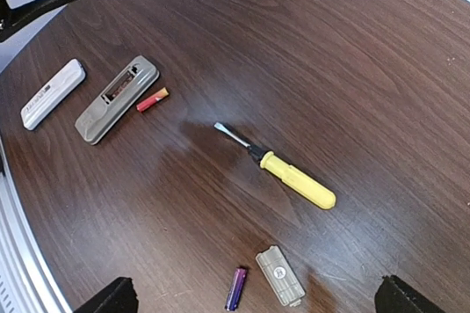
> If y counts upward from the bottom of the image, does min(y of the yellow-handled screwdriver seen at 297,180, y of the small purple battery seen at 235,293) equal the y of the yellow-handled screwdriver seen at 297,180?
no
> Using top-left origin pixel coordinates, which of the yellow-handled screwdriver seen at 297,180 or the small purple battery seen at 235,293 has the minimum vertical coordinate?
the yellow-handled screwdriver
